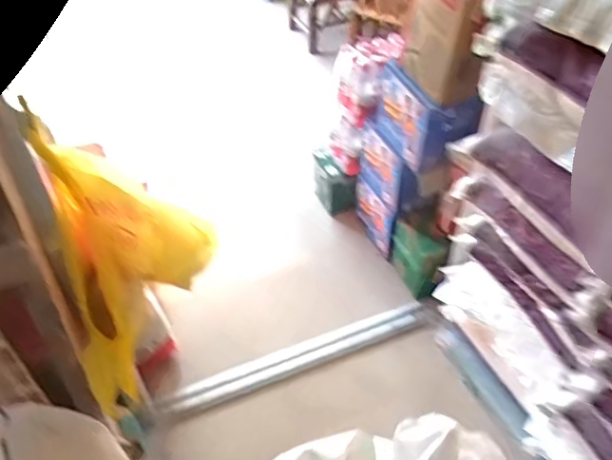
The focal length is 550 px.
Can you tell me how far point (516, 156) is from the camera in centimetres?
109.3

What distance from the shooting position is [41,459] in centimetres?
92.7

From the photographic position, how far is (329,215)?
80.15 inches

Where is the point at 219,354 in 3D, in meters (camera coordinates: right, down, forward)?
(-0.276, 0.399, 1.754)

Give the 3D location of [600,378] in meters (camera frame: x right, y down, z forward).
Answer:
(0.568, 0.287, 1.054)

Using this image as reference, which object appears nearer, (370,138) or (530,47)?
(530,47)

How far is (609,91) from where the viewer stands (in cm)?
83.1

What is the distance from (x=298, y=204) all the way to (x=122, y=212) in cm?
120.7

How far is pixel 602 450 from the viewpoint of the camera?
111.8 cm

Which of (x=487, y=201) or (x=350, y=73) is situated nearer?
(x=487, y=201)

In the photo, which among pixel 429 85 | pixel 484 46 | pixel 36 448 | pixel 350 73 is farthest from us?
pixel 350 73

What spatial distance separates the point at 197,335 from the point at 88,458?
746 mm

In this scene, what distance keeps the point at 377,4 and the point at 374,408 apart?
6.300 ft

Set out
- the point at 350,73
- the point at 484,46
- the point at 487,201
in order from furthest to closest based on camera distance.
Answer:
the point at 350,73 → the point at 487,201 → the point at 484,46

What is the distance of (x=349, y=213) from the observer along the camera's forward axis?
6.703ft

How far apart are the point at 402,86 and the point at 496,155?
1.553ft

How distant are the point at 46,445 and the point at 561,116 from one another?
3.494ft

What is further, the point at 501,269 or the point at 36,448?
the point at 501,269

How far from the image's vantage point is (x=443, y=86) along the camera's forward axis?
1.482 m

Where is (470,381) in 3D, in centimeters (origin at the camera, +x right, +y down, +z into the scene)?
(48.2, 44.3, 159.5)

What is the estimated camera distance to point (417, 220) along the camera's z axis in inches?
68.74

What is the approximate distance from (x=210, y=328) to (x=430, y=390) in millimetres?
717

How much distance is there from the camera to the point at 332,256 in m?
1.939
